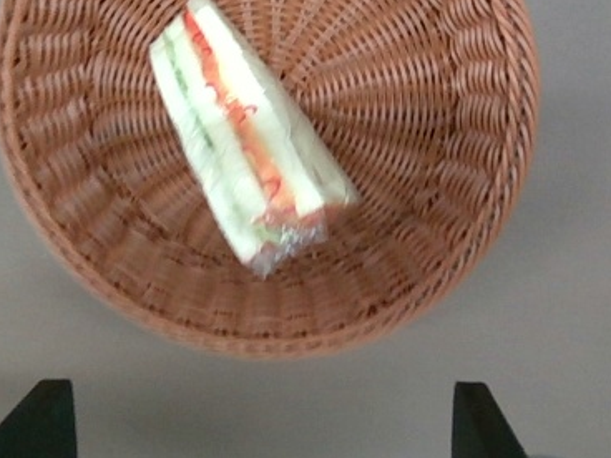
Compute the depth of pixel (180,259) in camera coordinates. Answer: About 0.411 m.
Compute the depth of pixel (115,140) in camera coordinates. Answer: About 0.393 m.
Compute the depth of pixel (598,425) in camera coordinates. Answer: About 0.460 m.
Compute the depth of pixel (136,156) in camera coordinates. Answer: About 0.395 m.
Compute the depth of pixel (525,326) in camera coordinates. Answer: About 0.435 m.
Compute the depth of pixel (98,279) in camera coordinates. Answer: About 0.380 m.
